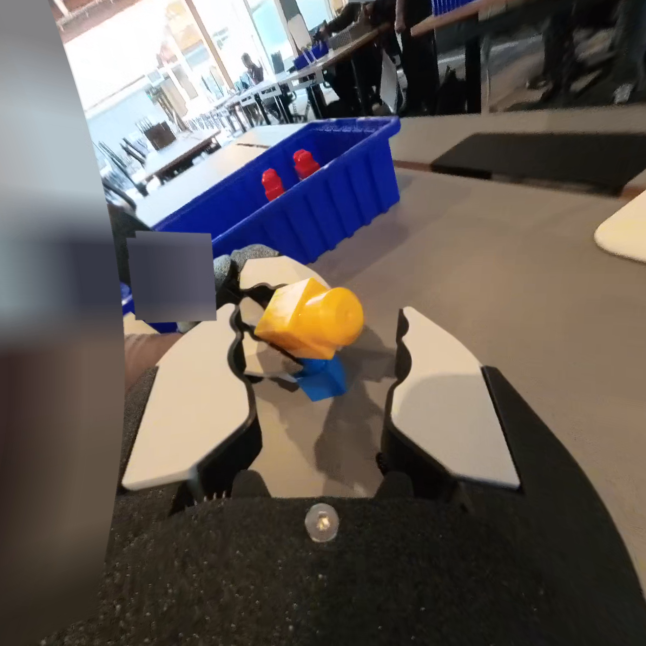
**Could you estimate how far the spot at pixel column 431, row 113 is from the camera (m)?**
Approximately 2.026 metres

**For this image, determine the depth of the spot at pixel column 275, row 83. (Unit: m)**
Approximately 3.446 metres

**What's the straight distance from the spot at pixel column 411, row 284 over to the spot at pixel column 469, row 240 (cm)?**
Approximately 8.2 centimetres

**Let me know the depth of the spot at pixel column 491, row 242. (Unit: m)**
Approximately 0.291 metres

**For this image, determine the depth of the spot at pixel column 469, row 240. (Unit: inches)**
Approximately 12.0 inches

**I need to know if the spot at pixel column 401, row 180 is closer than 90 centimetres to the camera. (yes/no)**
Yes

